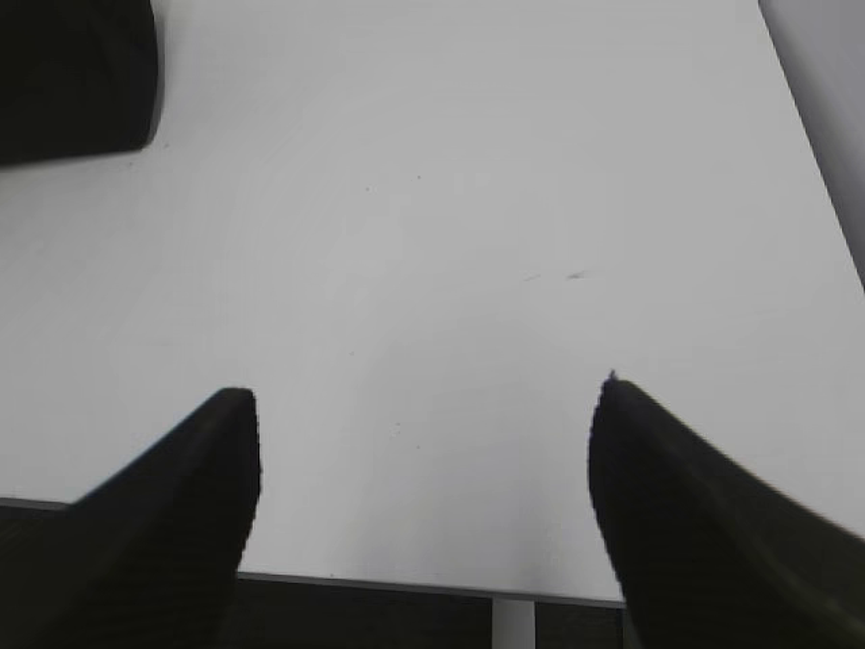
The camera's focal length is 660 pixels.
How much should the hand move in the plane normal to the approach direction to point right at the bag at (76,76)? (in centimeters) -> Go 20.0 cm to the left and 3.1 cm up.
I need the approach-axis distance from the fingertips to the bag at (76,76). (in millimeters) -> About 316 mm along the axis.
